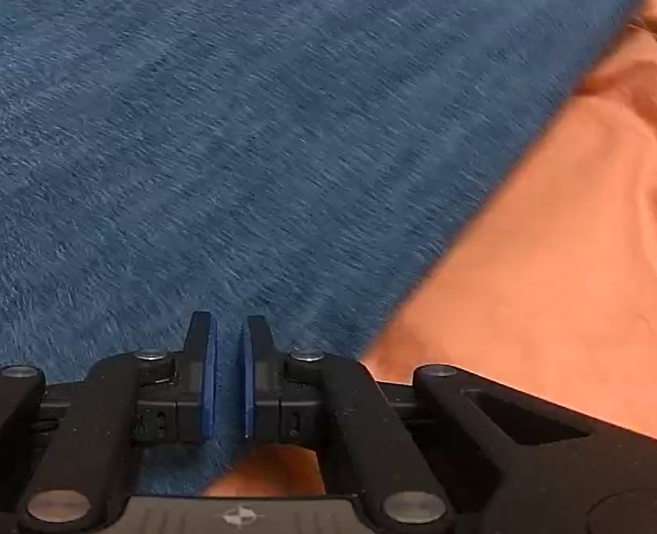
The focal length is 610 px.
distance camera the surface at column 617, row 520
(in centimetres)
6.0 cm.

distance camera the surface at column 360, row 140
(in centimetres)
18.1 cm.

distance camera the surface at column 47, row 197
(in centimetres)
14.6 cm.

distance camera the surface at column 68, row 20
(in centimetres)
17.2 cm.

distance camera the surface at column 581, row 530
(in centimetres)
5.9 cm.

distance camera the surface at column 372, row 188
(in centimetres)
17.4 cm.

